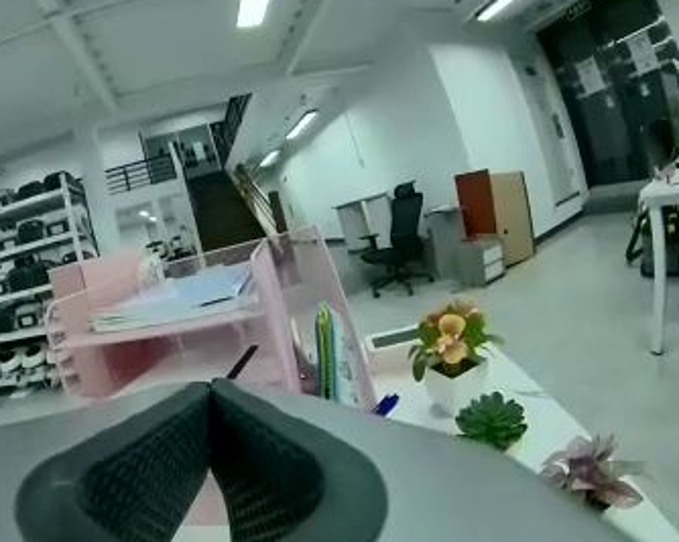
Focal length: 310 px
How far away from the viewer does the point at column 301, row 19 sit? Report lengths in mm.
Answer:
2314 mm from the camera.
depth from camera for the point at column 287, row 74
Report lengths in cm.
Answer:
Looks like 303.4 cm.
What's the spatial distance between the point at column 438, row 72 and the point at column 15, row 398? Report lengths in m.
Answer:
~5.241 m
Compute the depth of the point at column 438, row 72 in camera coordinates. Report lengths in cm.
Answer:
The camera is 289.5 cm from the point at column 438, row 72.
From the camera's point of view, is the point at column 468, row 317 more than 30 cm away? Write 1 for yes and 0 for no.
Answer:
1
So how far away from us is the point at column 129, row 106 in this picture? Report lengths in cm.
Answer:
Around 237.8 cm.
